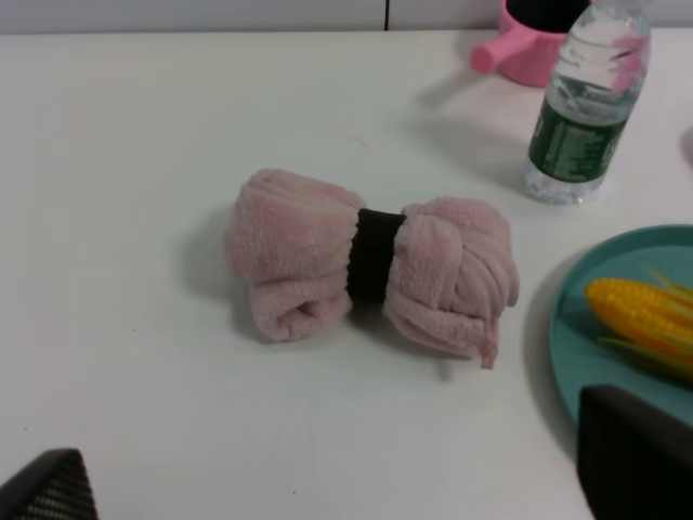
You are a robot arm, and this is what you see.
Between the spot at (467,59) and the towel near (426,267), the lens is nearest to the towel near (426,267).
From the camera's viewpoint, the farther of the spot at (285,304) and the spot at (182,62) is the spot at (182,62).
The z-distance from the camera to the spot at (429,254) is 40.4 centimeters.
Straight-line distance, the spot at (158,497) to the towel near (426,267): 20.9 centimeters.
The depth of the spot at (512,277) is 40.3 centimeters.
The actual distance between the spot at (467,59) and the spot at (285,304) is close to 39.2 centimeters.
The camera sees the spot at (158,497) at a depth of 38.6 centimeters.
